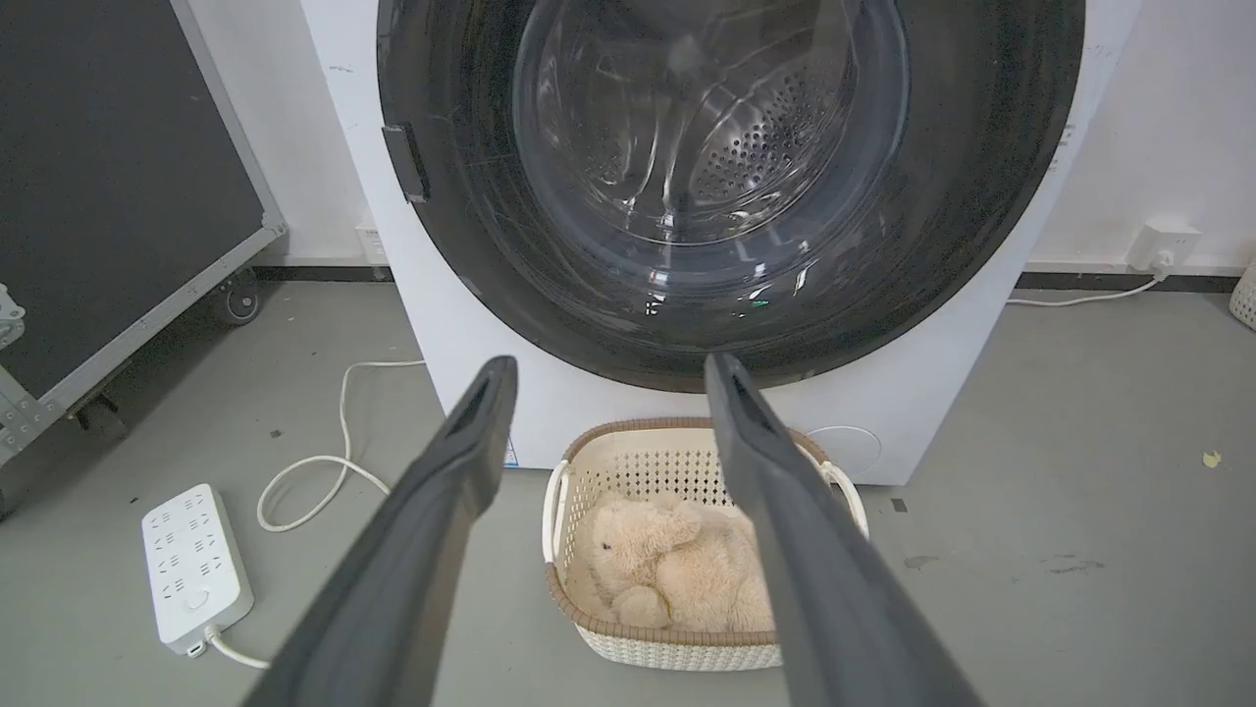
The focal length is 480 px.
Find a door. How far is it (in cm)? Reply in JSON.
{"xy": [942, 226], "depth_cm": 36.4}
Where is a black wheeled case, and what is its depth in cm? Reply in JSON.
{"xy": [109, 187], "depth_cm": 74.3}
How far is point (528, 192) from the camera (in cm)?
43.6
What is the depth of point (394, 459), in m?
0.749
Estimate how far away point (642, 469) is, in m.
0.606
